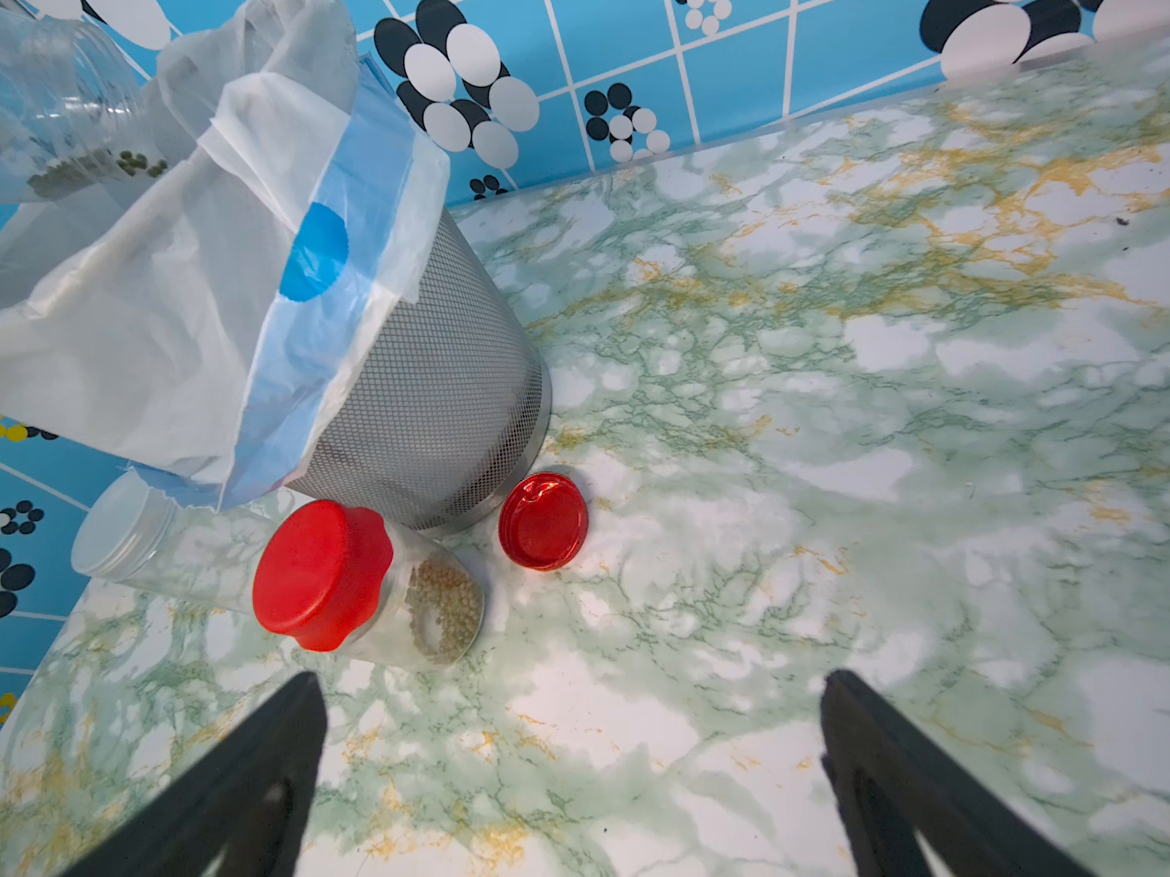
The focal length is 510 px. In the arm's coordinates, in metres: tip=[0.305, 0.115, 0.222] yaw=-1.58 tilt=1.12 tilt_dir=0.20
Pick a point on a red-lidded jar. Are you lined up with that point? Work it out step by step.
Red-lidded jar: pixel (365, 592)
Spot straight below the gripper: (728, 760)
Error right in the picture ≈ -0.155 m
Error up in the picture ≈ 0.066 m
Picture right, in the arm's axes = (cos(yaw), sin(yaw)) = (cos(-1.58), sin(-1.58)) = (-0.009, -1.000)
Picture up, in the arm's axes = (-sin(yaw), cos(yaw)) = (1.000, -0.009)
Move = error right · picture right + error up · picture up = -0.155 · (-0.009, -1.000) + 0.066 · (1.000, -0.009) = (0.067, 0.154) m
Target = tip + move = (0.305, 0.115) + (0.067, 0.154) = (0.372, 0.269) m
Distance to move = √(0.067² + 0.154²) = 0.168 m
Lined up (within 0.02 m)? 0.168 ≥ 0.02, so no
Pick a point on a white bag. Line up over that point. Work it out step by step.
White bag: pixel (160, 320)
Spot straight below the gripper: (728, 760)
Error right in the picture ≈ -0.150 m
Error up in the picture ≈ 0.121 m
Picture right, in the arm's axes = (cos(yaw), sin(yaw)) = (cos(-1.58), sin(-1.58)) = (-0.009, -1.000)
Picture up, in the arm's axes = (-sin(yaw), cos(yaw)) = (1.000, -0.009)
Move = error right · picture right + error up · picture up = -0.150 · (-0.009, -1.000) + 0.121 · (1.000, -0.009) = (0.122, 0.149) m
Target = tip + move = (0.305, 0.115) + (0.122, 0.149) = (0.427, 0.264) m
Distance to move = √(0.122² + 0.149²) = 0.193 m
Lined up before the move (within 0.02 m)? 0.193 ≥ 0.02, so no
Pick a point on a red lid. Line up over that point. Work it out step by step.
Red lid: pixel (329, 553)
Spot straight below the gripper: (728, 760)
Error right in the picture ≈ -0.166 m
Error up in the picture ≈ 0.079 m
Picture right, in the arm's axes = (cos(yaw), sin(yaw)) = (cos(-1.58), sin(-1.58)) = (-0.009, -1.000)
Picture up, in the arm's axes = (-sin(yaw), cos(yaw)) = (1.000, -0.009)
Move = error right · picture right + error up · picture up = -0.166 · (-0.009, -1.000) + 0.079 · (1.000, -0.009) = (0.080, 0.165) m
Target = tip + move = (0.305, 0.115) + (0.080, 0.165) = (0.385, 0.280) m
Distance to move = √(0.080² + 0.165²) = 0.183 m
Lined up before the move (within 0.02 m)? 0.183 ≥ 0.02, so no
